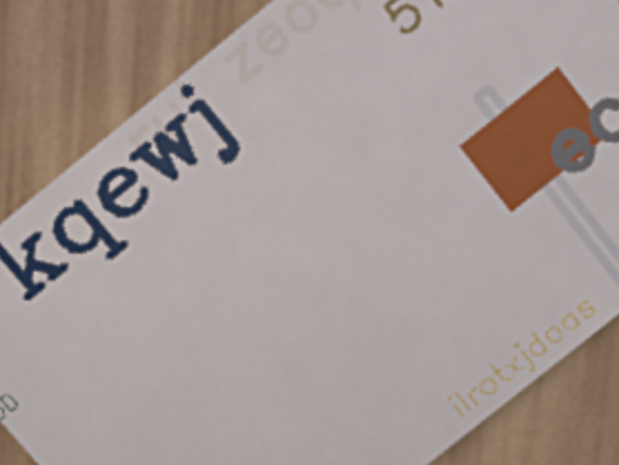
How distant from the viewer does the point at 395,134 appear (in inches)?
4.44

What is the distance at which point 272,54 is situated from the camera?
110 millimetres

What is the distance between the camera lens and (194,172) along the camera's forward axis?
0.365 ft

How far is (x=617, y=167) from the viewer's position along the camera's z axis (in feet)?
0.38

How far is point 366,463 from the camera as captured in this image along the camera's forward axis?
11.8 centimetres

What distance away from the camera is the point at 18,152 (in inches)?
4.33

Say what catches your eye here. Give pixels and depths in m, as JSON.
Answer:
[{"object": "card", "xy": [337, 239], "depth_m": 0.114}]

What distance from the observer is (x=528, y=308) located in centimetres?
11.7
